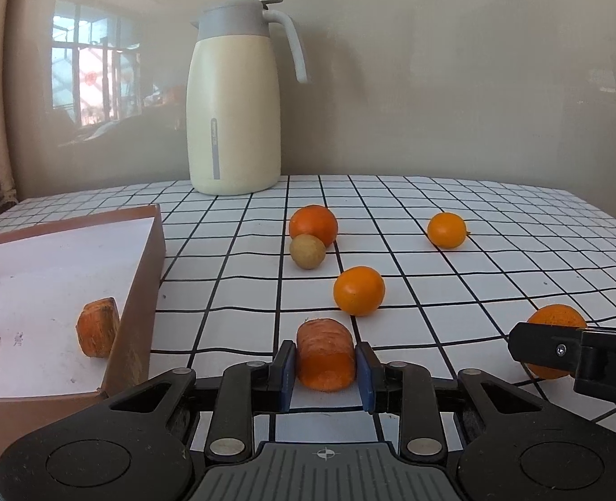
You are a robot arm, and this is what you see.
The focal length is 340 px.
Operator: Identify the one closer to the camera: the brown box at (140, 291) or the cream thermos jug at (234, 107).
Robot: The brown box
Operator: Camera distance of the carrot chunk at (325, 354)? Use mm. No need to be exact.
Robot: 133 millimetres
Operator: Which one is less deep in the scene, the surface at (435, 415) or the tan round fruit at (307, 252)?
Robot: The surface at (435, 415)
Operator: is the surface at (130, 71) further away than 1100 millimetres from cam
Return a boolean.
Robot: False
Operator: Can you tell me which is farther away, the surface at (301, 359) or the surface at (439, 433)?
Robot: The surface at (301, 359)
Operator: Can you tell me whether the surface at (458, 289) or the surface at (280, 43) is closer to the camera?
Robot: The surface at (458, 289)
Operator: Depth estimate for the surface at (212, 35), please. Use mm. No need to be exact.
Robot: 354 millimetres
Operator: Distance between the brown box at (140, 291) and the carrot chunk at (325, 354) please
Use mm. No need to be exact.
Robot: 110 millimetres
